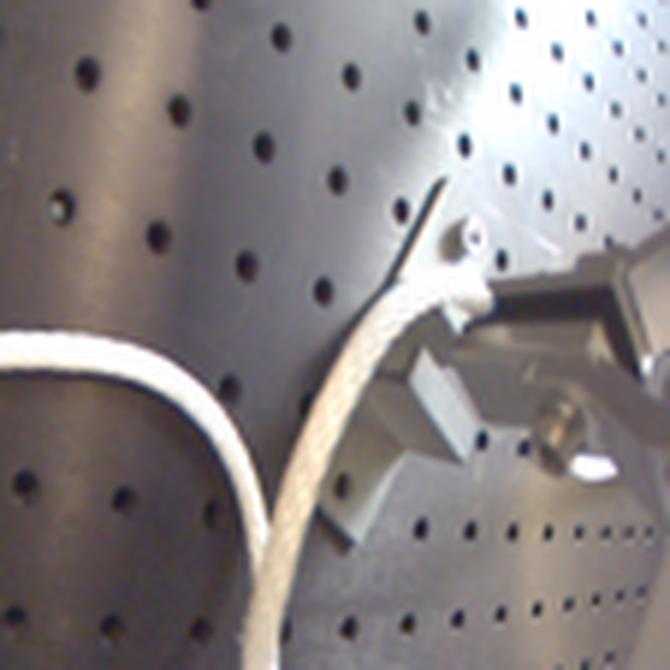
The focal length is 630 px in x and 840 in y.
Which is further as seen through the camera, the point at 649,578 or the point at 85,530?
the point at 649,578

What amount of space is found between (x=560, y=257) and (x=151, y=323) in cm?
16.3

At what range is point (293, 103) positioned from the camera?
6.46 inches

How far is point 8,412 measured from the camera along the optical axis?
12.5 cm

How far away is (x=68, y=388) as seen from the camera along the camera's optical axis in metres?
0.132

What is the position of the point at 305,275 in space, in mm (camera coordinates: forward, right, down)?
(168, -8, -12)

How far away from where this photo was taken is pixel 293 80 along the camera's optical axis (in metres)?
0.164

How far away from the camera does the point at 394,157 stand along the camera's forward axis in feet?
0.607

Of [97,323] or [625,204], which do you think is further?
[625,204]

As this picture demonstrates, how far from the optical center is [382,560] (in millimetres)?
186

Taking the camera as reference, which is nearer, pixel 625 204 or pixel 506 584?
pixel 506 584

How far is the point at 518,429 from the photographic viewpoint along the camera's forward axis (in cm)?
22.3

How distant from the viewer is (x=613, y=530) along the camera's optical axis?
0.268 metres

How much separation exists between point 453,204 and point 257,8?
3.04 inches

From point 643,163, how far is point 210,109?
0.733 feet

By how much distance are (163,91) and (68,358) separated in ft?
0.175

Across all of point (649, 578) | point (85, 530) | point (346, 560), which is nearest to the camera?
point (85, 530)

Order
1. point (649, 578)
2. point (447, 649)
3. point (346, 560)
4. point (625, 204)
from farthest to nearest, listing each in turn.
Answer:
point (649, 578) → point (625, 204) → point (447, 649) → point (346, 560)

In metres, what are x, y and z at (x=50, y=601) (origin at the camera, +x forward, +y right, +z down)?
(0.130, -0.066, 0.046)

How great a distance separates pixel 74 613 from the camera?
13.3 centimetres

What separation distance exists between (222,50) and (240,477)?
8.1 centimetres

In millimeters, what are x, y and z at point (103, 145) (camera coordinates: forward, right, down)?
(135, -54, -33)

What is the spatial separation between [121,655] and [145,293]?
0.220 feet
